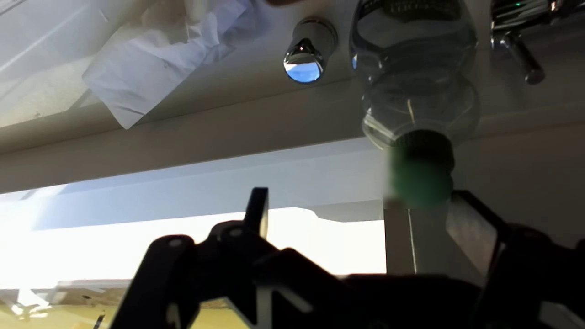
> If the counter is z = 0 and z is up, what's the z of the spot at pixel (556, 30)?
It's 6.9 centimeters up.
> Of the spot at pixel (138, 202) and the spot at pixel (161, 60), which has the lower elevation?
The spot at pixel (161, 60) is lower.
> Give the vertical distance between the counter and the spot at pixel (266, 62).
Its height is 0.0 centimeters.
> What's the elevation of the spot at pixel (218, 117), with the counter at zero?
Its height is 2.3 centimeters.
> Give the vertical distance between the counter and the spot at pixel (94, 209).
It's 9.9 centimeters up.
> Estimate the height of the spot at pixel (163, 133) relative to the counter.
Its height is 3.4 centimeters.
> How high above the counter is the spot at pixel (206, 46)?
Its height is 4.4 centimeters.
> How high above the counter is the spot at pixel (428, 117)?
It's 19.4 centimeters up.
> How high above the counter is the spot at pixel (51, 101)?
It's 0.0 centimeters up.
